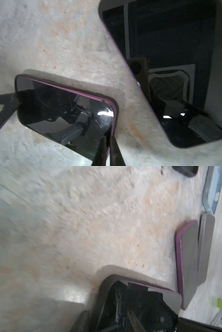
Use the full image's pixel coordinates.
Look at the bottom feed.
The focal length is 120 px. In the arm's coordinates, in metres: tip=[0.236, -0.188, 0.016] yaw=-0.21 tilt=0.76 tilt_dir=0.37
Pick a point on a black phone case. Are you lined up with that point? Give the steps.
Black phone case: pixel (104, 291)
Spot straight below the gripper: (105, 316)
Offset right in the image ≈ 0.001 m
Offset up in the image ≈ 0.018 m
Image right, in the arm's axes = (cos(yaw), sin(yaw)) = (cos(-0.21), sin(-0.21)) = (0.978, -0.208)
Image up, in the arm's axes = (-sin(yaw), cos(yaw)) = (0.208, 0.978)
Move = offset right * image right + offset up * image up = 0.001 * (0.978, -0.208) + 0.018 * (0.208, 0.978) = (0.005, 0.017) m
New position = tip + move = (0.236, -0.188) + (0.005, 0.017) = (0.241, -0.171) m
Length of the move = sqrt(0.005^2 + 0.017^2) = 0.018 m
Lined up (within 0.02 m)? 0.018 < 0.02, so yes
